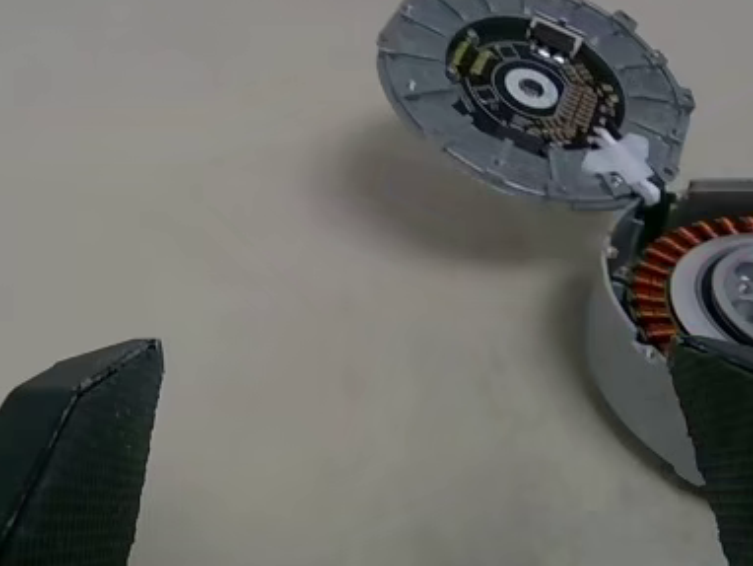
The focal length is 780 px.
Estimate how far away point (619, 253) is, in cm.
18.3
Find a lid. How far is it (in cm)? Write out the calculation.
Pixel: (537, 87)
Edge pixels: (391, 20), (679, 157)
Size in the image = √((679 − 391)² + (157 − 20)²) = 319 px
Real size ≈ 8.4 cm
Depth = focal length × real size ÷ size in the image = 780 × 8.4 ÷ 319 = 20.5 cm
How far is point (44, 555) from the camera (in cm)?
6.5
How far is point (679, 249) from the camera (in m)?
0.18
